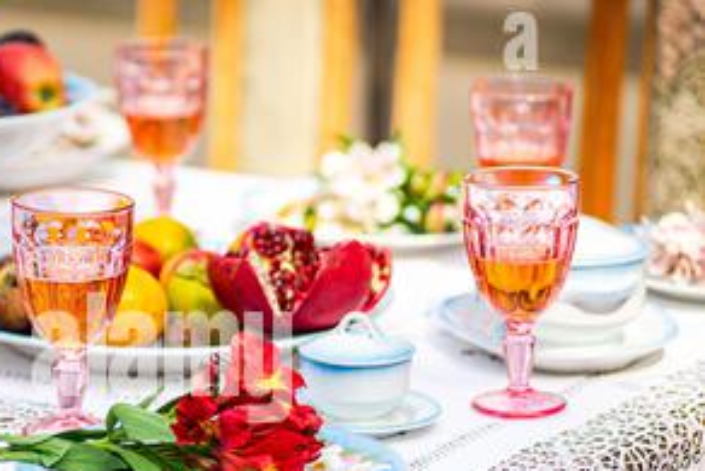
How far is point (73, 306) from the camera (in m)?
1.413
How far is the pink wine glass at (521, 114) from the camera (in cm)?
181.0
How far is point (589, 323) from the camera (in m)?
1.565
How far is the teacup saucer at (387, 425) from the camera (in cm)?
143.4
